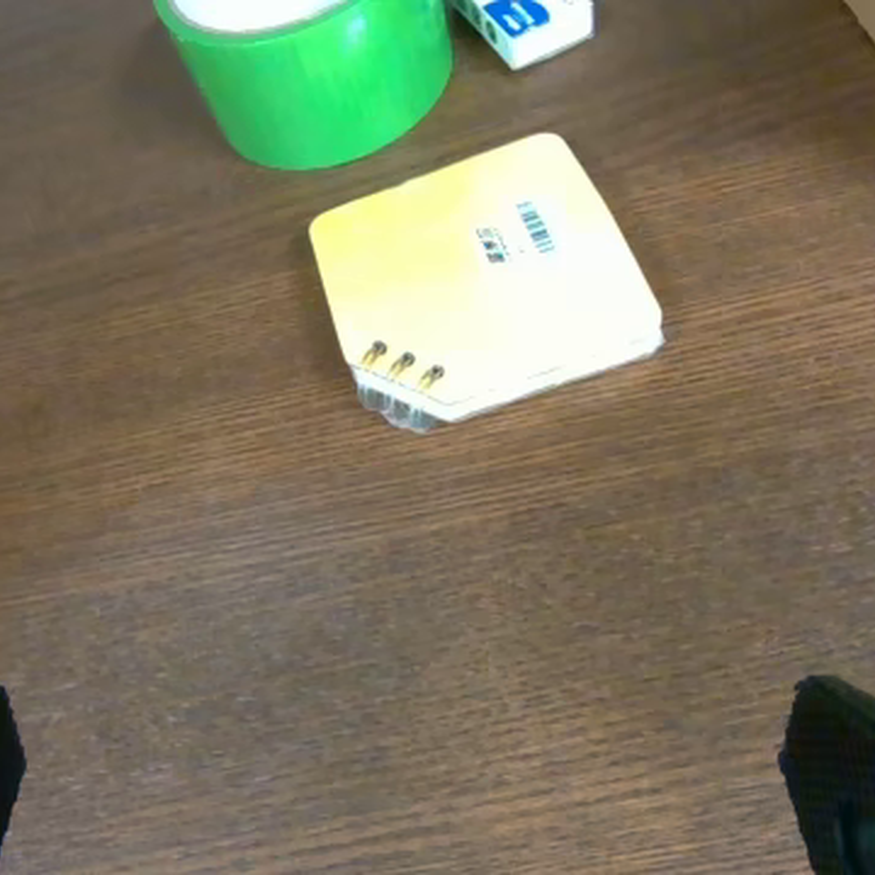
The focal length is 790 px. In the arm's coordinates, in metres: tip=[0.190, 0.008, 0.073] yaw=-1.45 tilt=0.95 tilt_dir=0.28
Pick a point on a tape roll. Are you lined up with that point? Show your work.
Tape roll: pixel (322, 71)
Where the gripper would land if lowered vertically: (494, 775)
Offset right in the image ≈ -0.039 m
Offset up in the image ≈ 0.189 m
Image right, in the arm's axes = (cos(yaw), sin(yaw)) = (cos(-1.45), sin(-1.45)) = (0.121, -0.993)
Image up, in the arm's axes = (-sin(yaw), cos(yaw)) = (0.993, 0.121)
Move = offset right × image right + offset up × image up = -0.039 × (0.121, -0.993) + 0.189 × (0.993, 0.121) = (0.183, 0.062) m
Goal = tip + move = (0.190, 0.008) + (0.183, 0.062) = (0.373, 0.070) m
Distance to move = √(0.183² + 0.062²) = 0.193 m
Lined up (within 0.02 m)? 0.193 ≥ 0.02, so no
